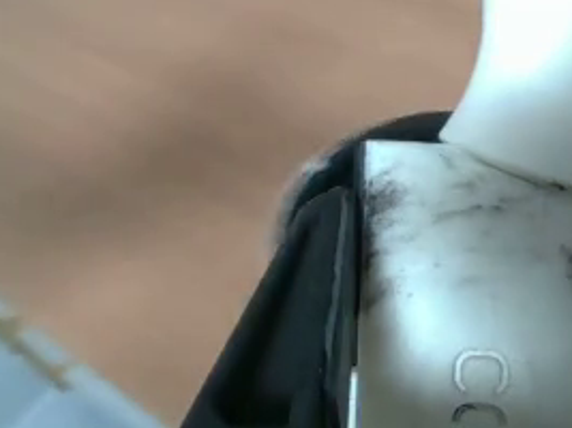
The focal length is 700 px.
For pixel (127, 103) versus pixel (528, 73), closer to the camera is pixel (528, 73).
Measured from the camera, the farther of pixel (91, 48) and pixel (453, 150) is pixel (91, 48).
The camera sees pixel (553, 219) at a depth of 12 cm.
